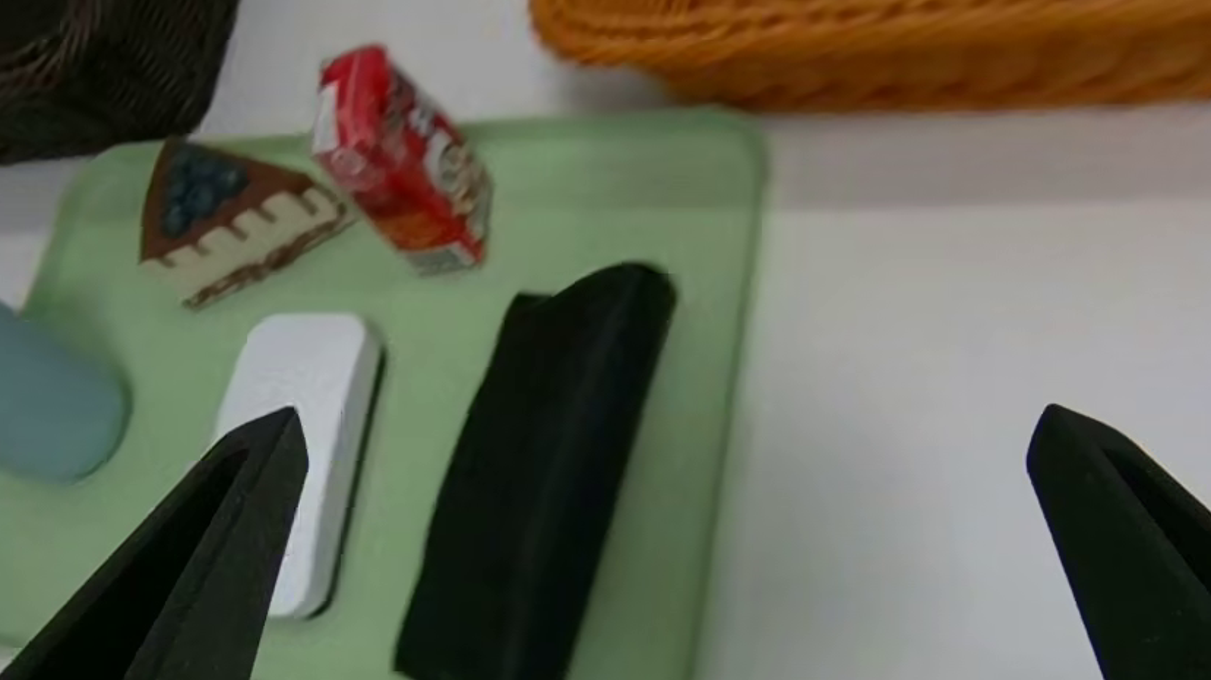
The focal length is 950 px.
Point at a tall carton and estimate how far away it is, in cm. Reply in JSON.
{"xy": [402, 177], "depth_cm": 36.0}
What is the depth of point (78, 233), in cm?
50.7
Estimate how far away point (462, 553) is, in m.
0.338
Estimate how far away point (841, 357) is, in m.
0.356
